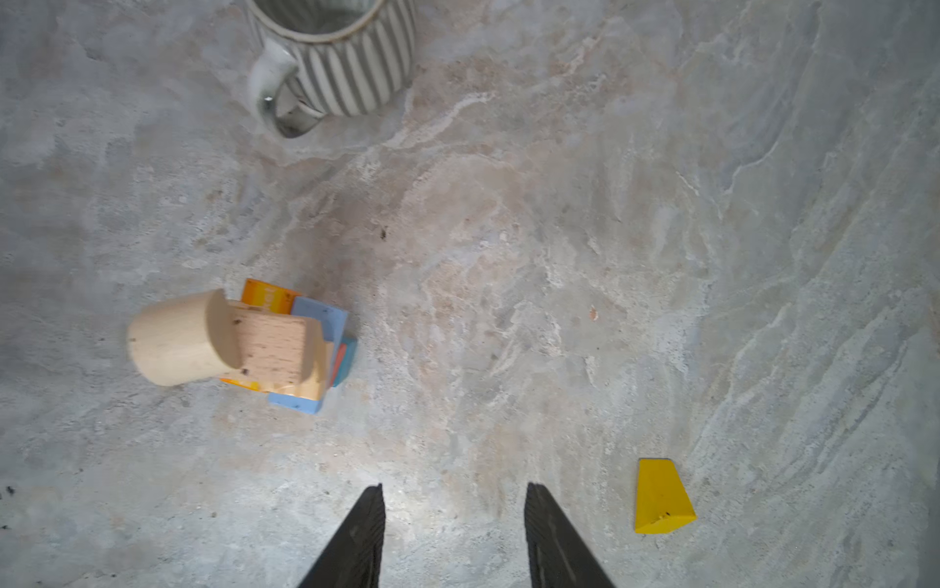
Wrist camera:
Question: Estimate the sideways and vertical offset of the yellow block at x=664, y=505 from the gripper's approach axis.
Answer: 164 mm right, 145 mm down

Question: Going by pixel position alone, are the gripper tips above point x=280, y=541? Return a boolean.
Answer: True

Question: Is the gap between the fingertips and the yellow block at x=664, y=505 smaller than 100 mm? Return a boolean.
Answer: False

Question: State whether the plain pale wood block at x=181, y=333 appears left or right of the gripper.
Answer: Left

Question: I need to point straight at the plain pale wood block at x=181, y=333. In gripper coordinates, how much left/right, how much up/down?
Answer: 107 mm left, 23 mm up

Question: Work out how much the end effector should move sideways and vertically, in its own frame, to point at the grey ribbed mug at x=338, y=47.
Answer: 59 mm left, 129 mm up

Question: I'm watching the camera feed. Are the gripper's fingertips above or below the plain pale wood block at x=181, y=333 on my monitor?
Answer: Below

